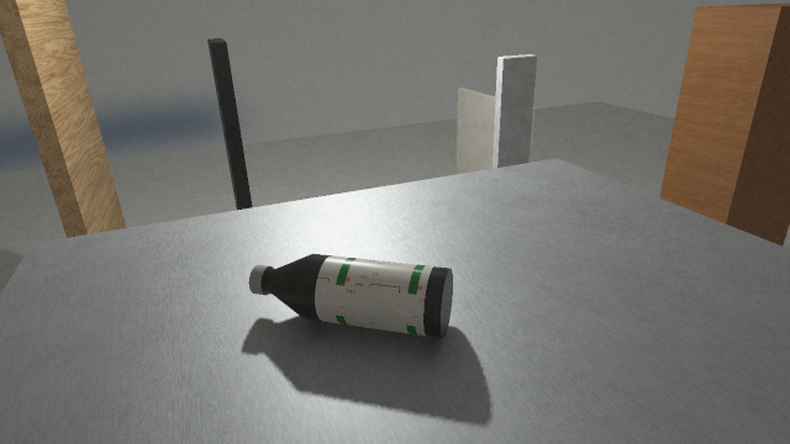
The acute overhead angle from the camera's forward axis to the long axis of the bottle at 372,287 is 73 degrees.
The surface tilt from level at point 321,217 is 0 degrees.
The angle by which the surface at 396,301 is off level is 64 degrees.
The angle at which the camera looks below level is 24 degrees.
